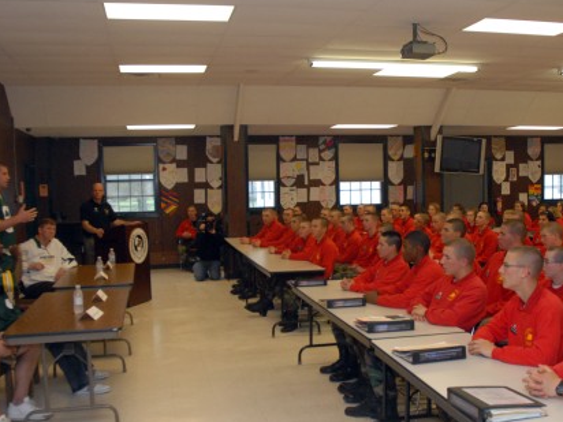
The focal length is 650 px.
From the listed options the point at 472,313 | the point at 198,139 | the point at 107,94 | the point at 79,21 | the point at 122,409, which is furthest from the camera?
the point at 198,139

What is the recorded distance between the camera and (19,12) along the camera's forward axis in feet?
18.6

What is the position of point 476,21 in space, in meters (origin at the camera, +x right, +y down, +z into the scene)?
(1.82, -1.78, 6.10)

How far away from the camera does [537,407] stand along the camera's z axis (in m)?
2.32

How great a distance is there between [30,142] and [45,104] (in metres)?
2.63

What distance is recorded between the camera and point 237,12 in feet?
18.9

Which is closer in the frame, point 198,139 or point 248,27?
point 248,27

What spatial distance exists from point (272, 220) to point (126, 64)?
12.0 ft

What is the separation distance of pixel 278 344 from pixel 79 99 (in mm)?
5627

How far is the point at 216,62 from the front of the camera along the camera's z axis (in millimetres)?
8061

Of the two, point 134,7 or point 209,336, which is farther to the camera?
point 209,336

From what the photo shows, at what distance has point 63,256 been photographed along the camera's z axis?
7146mm

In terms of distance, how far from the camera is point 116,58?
771 centimetres

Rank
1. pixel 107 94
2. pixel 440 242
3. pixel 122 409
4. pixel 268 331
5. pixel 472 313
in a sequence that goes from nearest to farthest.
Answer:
1. pixel 472 313
2. pixel 122 409
3. pixel 268 331
4. pixel 440 242
5. pixel 107 94

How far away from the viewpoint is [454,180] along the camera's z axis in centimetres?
1435

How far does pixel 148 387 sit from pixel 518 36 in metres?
5.03

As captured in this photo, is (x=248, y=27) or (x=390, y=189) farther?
(x=390, y=189)

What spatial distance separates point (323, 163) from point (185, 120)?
4071mm

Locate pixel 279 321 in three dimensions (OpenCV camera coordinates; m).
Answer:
(-0.02, 1.24, 7.28)

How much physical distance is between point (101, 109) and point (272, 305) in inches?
172

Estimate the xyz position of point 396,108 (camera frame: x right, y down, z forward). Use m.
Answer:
(1.95, -1.73, 11.01)

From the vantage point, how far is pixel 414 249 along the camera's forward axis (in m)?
5.23

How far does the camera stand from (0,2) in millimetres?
5337
